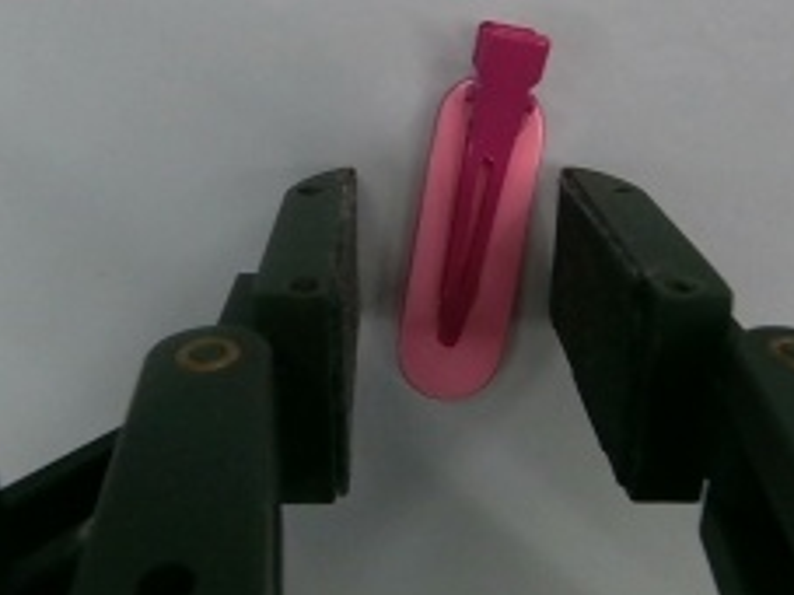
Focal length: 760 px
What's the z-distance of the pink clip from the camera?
About 9.5 centimeters
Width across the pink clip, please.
About 1.5 centimeters
